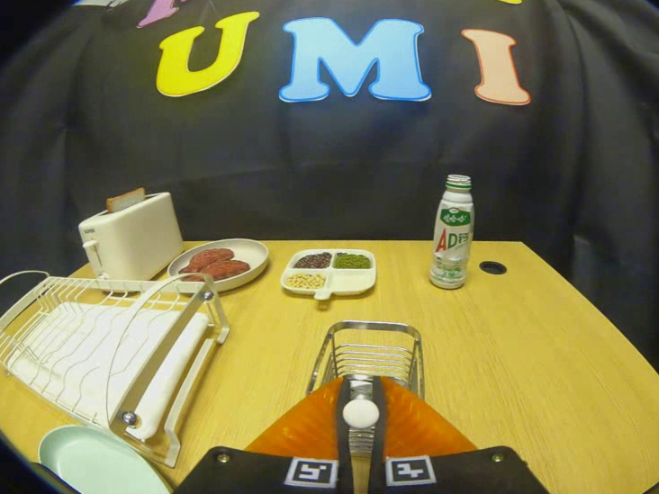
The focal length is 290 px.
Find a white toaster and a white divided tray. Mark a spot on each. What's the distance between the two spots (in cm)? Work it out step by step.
White toaster: pixel (132, 241), depth ≈ 40.8 cm
White divided tray: pixel (345, 282), depth ≈ 48.5 cm
Difference across the image ≈ 39.6 cm
Depth difference = 48.5 - 40.8 = 7.7 cm
Distance = sqrt(difference across the image^2 + depth difference^2) = sqrt(39.6^2 + 7.7^2) = 40.3 cm
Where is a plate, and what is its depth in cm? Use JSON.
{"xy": [248, 250], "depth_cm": 59.2}
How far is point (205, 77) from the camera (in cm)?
50.2
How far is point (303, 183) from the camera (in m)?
0.64
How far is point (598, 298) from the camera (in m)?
0.64
